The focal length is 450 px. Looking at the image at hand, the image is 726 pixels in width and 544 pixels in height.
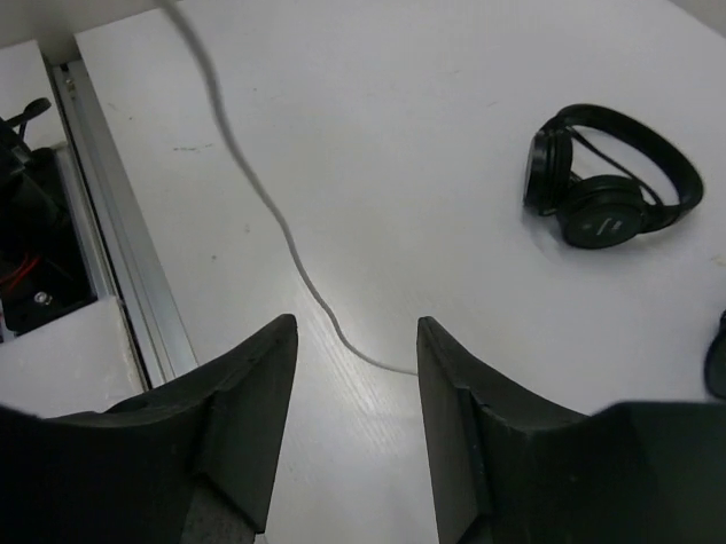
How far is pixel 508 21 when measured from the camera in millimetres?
559

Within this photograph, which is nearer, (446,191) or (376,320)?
(376,320)

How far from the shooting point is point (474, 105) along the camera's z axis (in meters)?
0.49

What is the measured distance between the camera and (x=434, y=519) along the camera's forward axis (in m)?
0.30

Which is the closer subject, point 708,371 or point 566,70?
point 708,371

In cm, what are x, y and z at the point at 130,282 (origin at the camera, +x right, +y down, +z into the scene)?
(-20.7, 0.9, 40.3)

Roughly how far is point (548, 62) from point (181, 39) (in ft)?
1.47

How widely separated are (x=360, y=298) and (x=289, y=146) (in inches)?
7.46

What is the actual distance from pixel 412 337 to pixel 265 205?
0.19 metres

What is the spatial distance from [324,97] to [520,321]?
32.0 cm

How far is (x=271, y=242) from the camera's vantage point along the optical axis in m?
0.41

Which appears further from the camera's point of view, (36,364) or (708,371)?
(36,364)

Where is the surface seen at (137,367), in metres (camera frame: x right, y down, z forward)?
(-0.178, 0.075, 0.356)

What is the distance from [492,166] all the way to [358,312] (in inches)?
8.05

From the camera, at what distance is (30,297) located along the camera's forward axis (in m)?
0.39

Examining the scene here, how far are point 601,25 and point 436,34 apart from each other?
210mm

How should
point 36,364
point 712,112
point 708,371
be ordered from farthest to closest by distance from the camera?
point 712,112 → point 36,364 → point 708,371

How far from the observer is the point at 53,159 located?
46.1 cm

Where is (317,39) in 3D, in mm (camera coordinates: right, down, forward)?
(-56, -287, 549)

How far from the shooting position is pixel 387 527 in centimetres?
30.2

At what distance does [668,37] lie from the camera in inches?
21.08

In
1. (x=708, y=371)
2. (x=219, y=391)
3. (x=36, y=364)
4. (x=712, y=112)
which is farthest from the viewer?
(x=712, y=112)

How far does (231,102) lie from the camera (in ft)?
1.64
